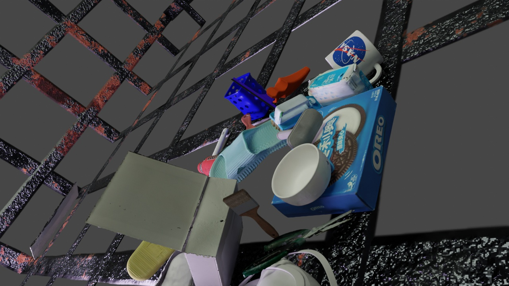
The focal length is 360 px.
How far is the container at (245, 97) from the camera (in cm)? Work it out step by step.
Edges: (232, 82), (267, 113)
True span across the line of sight ≈ 14.0 cm
Span in pixels = √((267 − 232)² + (113 − 82)²) = 47 px
Depth = focal length × true span / span in pixels = 360 × 14.0 / 47 = 107.2 cm
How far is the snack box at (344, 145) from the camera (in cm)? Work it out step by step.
Edges: (363, 92), (363, 212)
True span across the line of sight ≈ 22.5 cm
Span in pixels = 212 − 92 = 120 px
Depth = focal length × true span / span in pixels = 360 × 22.5 / 120 = 67.5 cm
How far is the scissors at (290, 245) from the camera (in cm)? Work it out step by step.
Edges: (242, 274), (351, 210)
True span across the line of sight ≈ 21.2 cm
Span in pixels = √((351 − 242)² + (274 − 210)²) = 126 px
Depth = focal length × true span / span in pixels = 360 × 21.2 / 126 = 60.6 cm
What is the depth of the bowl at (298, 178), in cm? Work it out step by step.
Edges: (320, 150), (283, 201)
True span across the line of sight ≈ 10.5 cm
Span in pixels = √((320 − 283)² + (201 − 150)²) = 63 px
Depth = focal length × true span / span in pixels = 360 × 10.5 / 63 = 60.0 cm
